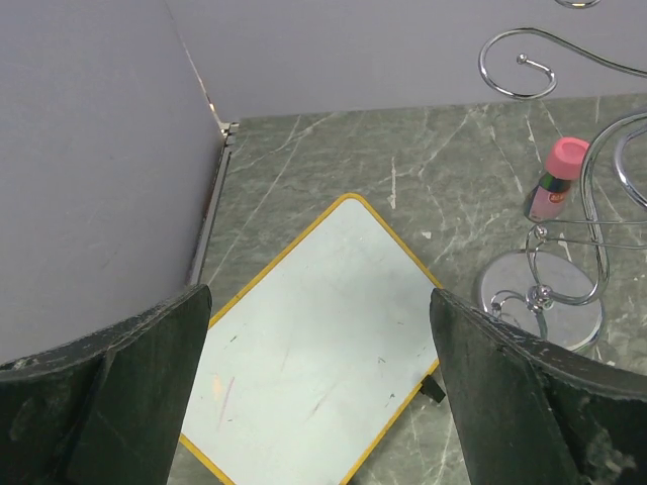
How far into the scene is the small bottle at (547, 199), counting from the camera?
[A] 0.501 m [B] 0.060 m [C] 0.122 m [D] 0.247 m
[A]
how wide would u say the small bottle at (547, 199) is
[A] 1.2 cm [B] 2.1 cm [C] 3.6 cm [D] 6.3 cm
[C]
